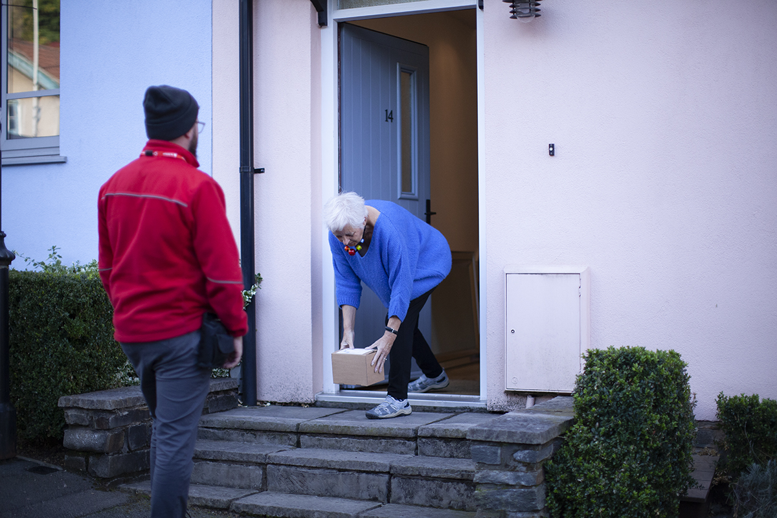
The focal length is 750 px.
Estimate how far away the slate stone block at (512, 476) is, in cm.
339.3
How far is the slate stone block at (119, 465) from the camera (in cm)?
445.3
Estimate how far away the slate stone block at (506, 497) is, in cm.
338.9
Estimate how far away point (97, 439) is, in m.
4.441
